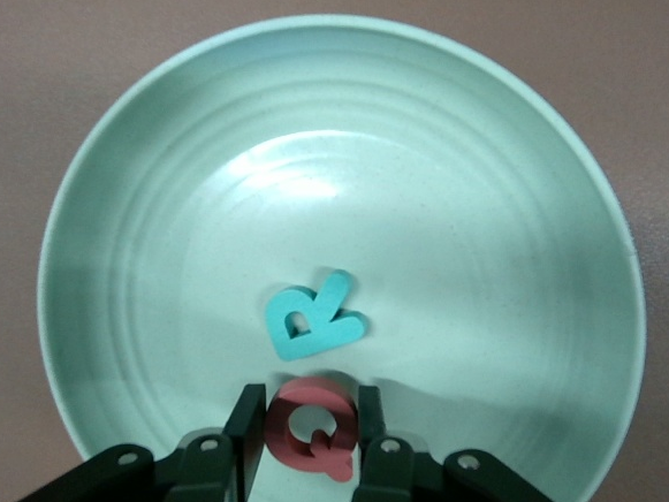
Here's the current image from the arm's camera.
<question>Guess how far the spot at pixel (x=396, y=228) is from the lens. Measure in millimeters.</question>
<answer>Approximately 157 mm.</answer>
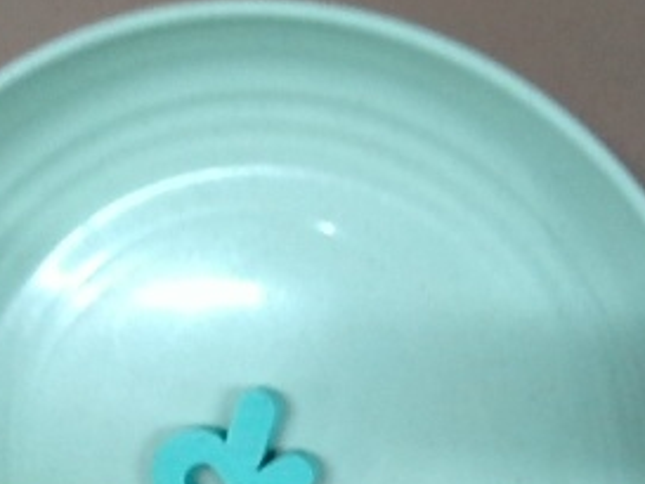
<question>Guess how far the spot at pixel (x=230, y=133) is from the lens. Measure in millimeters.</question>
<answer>Approximately 204 mm.</answer>
